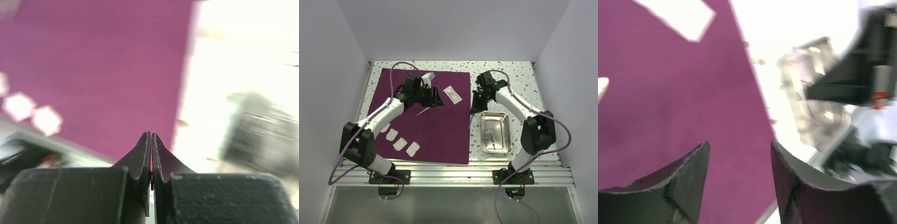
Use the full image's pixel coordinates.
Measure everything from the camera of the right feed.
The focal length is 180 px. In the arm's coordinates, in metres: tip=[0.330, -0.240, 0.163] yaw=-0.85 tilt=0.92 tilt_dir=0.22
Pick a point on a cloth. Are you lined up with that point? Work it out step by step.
Cloth: at (668, 93)
Going straight down, the gripper lands at: (689, 123)
Offset right in the image: about -0.029 m
Offset up in the image: about 0.044 m
Image right, in the arm's axes = (cos(yaw), sin(yaw)) = (cos(-0.85), sin(-0.85)) = (0.660, -0.751)
Image up, in the arm's axes = (-sin(yaw), cos(yaw)) = (0.751, 0.660)
Move = offset right * image right + offset up * image up = -0.029 * (0.660, -0.751) + 0.044 * (0.751, 0.660) = (0.014, 0.051) m
Goal = tip + move = (0.330, -0.240) + (0.014, 0.051) = (0.344, -0.189) m
Length of the move = sqrt(0.014^2 + 0.051^2) = 0.053 m
Lined up (within 0.02 m)? 0.053 >= 0.02, so no
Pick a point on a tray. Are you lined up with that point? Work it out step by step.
Tray: at (814, 120)
Going straight down, the gripper lands at: (689, 123)
Offset right in the image: about 0.312 m
Offset up in the image: about -0.013 m
Image right, in the arm's axes = (cos(yaw), sin(yaw)) = (cos(-0.85), sin(-0.85)) = (0.660, -0.751)
Image up, in the arm's axes = (-sin(yaw), cos(yaw)) = (0.751, 0.660)
Move = offset right * image right + offset up * image up = 0.312 * (0.660, -0.751) + (-0.013) * (0.751, 0.660) = (0.196, -0.243) m
Goal = tip + move = (0.330, -0.240) + (0.196, -0.243) = (0.526, -0.483) m
Length of the move = sqrt(0.196^2 + (-0.243)^2) = 0.312 m
Lined up (within 0.02 m)? 0.312 >= 0.02, so no
